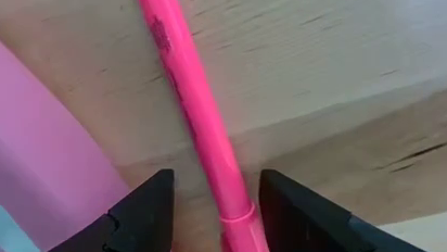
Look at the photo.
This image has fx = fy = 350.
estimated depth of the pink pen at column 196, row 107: 100 millimeters
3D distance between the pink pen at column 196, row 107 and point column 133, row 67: 22 millimeters
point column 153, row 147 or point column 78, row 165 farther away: Point column 153, row 147
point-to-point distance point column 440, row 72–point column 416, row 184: 36 millimeters
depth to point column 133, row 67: 101 millimeters
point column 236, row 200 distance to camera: 108 millimeters
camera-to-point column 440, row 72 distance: 103 millimeters
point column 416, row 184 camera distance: 116 millimeters
